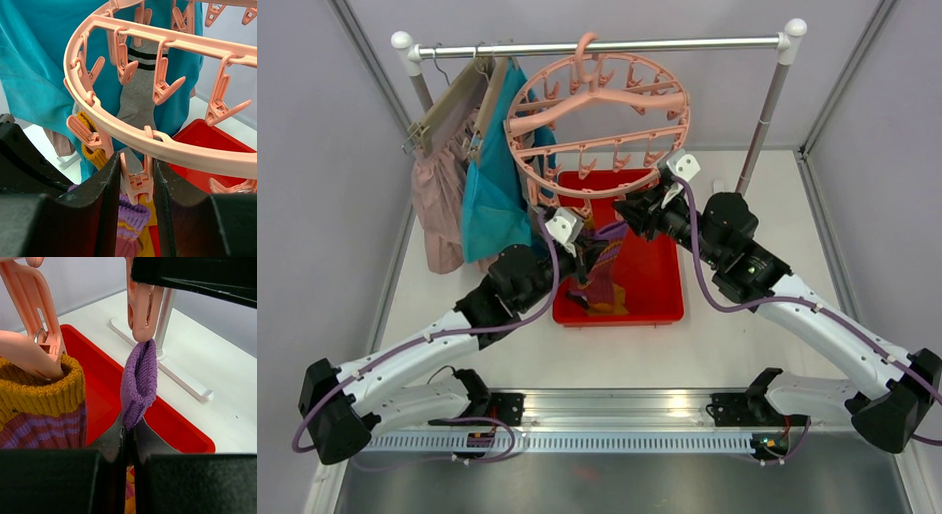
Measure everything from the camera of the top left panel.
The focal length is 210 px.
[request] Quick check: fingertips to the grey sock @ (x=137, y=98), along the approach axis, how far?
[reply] The grey sock @ (x=137, y=98) is 23.4 centimeters ahead.
